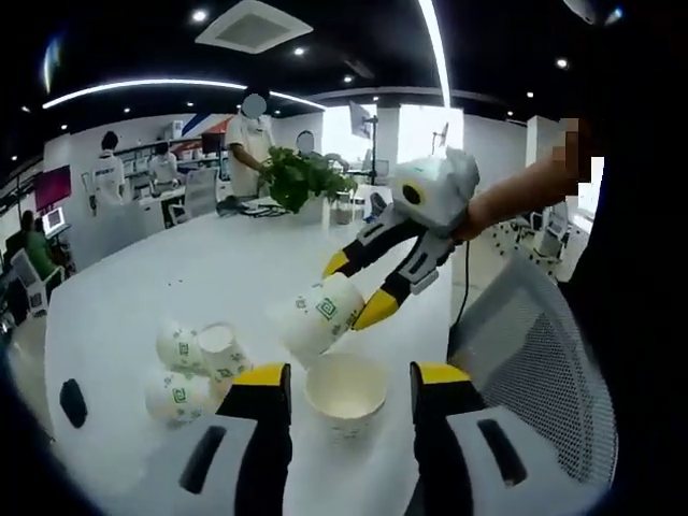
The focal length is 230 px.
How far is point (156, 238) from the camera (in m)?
0.745
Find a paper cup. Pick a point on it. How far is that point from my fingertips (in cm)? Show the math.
Where the fingertips would meet: pixel (344, 346), depth ≈ 12.4 cm
Paper cup: pixel (315, 319), depth ≈ 19.0 cm
Forward = object depth - fingertip depth = 19.0 - 12.4 = 6.6 cm
Right of the fingertips ≈ -2.6 cm
Down from the fingertips ≈ 0.2 cm
Straight-line distance = √(forward² + right² + down²) = √(6.6² + (-2.6)² + 0.2²) = 7.1 cm
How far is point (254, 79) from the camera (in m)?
3.368
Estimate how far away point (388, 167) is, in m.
4.899
